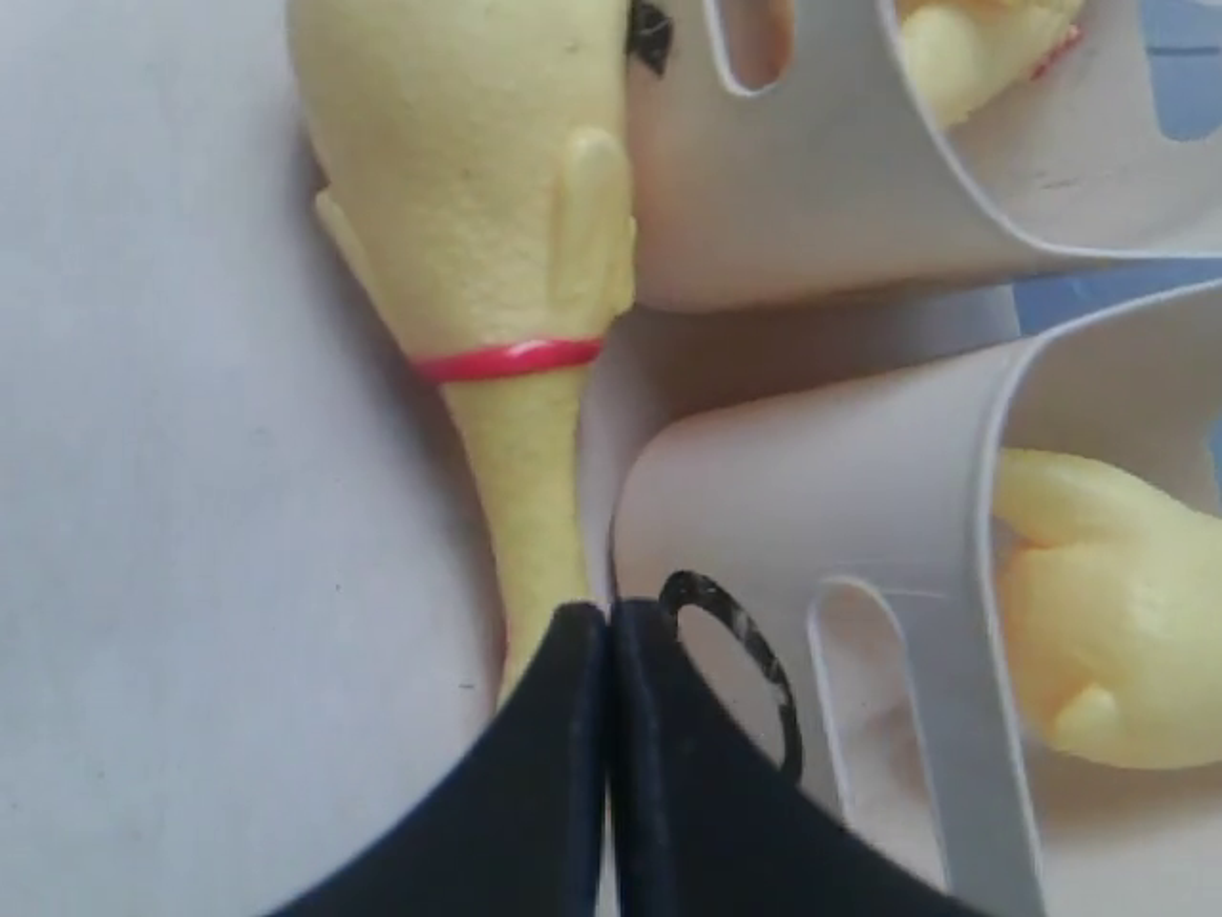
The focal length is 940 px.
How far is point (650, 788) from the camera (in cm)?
7.7
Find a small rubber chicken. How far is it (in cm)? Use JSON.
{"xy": [1110, 587], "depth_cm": 27.6}
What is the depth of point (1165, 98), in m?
0.39
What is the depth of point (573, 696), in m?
0.09
